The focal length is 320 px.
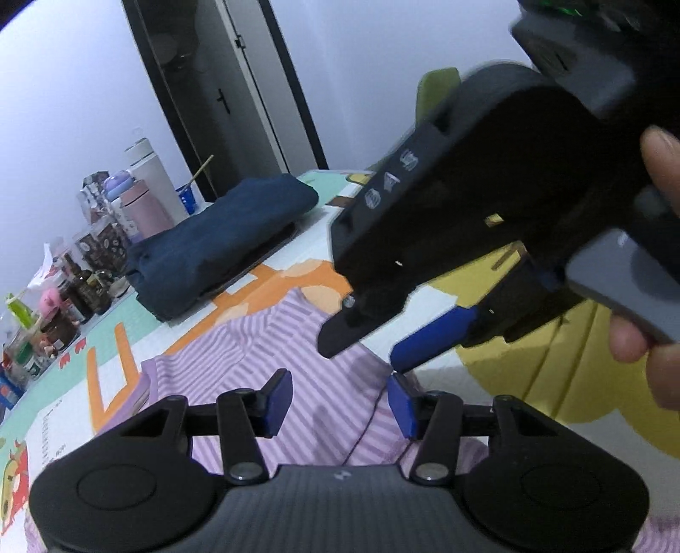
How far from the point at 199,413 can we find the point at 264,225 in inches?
13.54

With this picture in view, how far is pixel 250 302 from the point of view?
0.34m

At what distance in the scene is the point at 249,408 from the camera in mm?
98

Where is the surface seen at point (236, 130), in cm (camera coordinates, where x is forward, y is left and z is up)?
(194.7, 73.3, 121.2)

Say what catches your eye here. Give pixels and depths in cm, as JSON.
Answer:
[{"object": "lilac striped shirt", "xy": [272, 353], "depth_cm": 23.8}, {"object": "cartoon-printed mat", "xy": [565, 383], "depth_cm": 16.0}, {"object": "folded dark navy garment", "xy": [221, 243], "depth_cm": 37.7}, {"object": "dark door", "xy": [221, 94], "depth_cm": 176.7}, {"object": "green chair", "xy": [438, 89], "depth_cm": 89.4}]

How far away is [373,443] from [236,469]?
0.12 metres

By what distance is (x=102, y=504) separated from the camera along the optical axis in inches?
1.51

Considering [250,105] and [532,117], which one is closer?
[532,117]

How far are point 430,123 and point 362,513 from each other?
85 mm

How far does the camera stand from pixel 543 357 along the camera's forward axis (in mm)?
181

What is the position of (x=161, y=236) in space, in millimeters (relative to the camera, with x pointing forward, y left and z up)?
(489, 314, 114)

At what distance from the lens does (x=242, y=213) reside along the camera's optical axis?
0.42 m

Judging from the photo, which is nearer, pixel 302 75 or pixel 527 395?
pixel 527 395

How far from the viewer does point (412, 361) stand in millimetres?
170

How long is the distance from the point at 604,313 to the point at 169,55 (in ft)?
9.04

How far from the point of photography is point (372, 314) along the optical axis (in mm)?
119

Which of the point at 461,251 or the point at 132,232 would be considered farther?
the point at 132,232

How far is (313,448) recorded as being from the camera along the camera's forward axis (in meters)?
0.17
